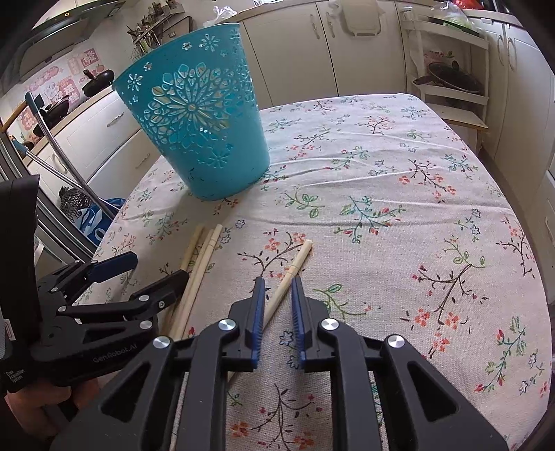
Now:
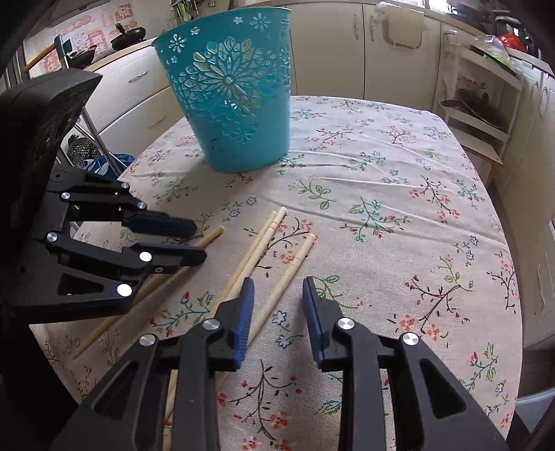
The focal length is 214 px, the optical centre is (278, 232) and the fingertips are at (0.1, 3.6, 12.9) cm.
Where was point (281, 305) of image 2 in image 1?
[286, 325]
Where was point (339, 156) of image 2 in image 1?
[320, 159]
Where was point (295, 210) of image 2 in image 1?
[285, 224]
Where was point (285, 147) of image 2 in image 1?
[265, 162]
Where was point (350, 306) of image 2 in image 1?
[358, 313]
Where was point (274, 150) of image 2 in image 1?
[253, 168]
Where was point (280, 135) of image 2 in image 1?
[256, 151]
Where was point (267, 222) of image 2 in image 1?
[258, 242]
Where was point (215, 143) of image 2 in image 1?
[193, 173]
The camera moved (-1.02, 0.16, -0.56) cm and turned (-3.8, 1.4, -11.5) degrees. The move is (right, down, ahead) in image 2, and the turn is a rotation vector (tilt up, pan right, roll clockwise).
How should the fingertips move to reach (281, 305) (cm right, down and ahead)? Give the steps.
In image 1: (286, 325)
Lens distortion: small
Without the rotation = (286, 325) rotated by (3.8, -1.4, 11.5) degrees = (264, 308)
Disparity in x = 264 - 281 = -17 px
Pixels from centre = 264 - 278 = -14 px
Depth = (focal length · move right - pixels from centre · move ahead) / disparity = (214 · (-1.02) - (-14) · (-0.56)) / (-17) = (-218.28 - 7.84) / (-17) = -226.12 / (-17) = 13.3 cm
Right of the camera ≈ 0.2 cm
Down from the camera ≈ 4.8 cm
Offset = (right, down, depth) - fingertips = (0.2, 4.8, 13.3) - (0.1, 3.6, 12.9) = (0.1, 1.2, 0.4) cm
Between the fingers? maybe
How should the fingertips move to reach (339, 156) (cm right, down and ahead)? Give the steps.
In image 1: (320, 159)
Lens distortion: small
Without the rotation = (320, 159) rotated by (3.8, -1.4, 11.5) degrees = (331, 153)
Disparity in x = 331 - 339 = -8 px, too small to triangulate
Depth by eye ≈ 21.3 cm
Right of the camera ≈ 6.5 cm
Down from the camera ≈ -8.2 cm
Offset = (right, down, depth) - fingertips = (6.5, -8.2, 21.3) - (0.1, 3.6, 12.9) = (6.4, -11.8, 8.4) cm
Between the fingers? no
